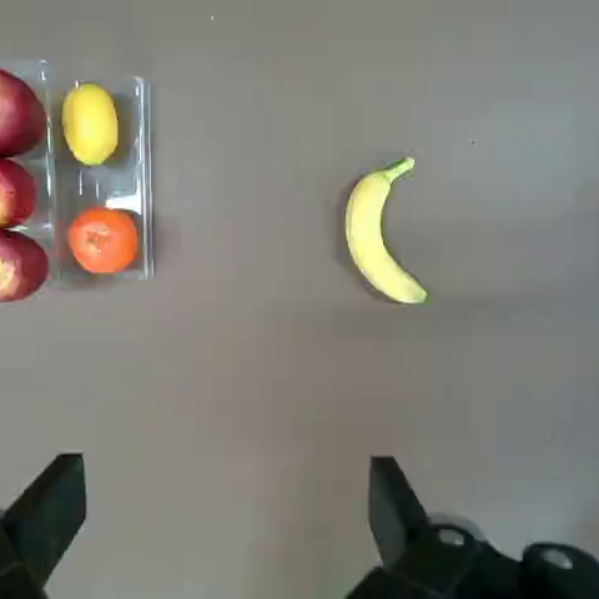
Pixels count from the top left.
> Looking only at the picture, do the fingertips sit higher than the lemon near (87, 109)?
No.
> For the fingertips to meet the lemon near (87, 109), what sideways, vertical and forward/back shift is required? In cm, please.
Roughly 16.9 cm left, 20.8 cm up and 36.1 cm forward.
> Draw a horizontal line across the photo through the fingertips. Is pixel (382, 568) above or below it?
In the photo, pixel (382, 568) is below the fingertips.
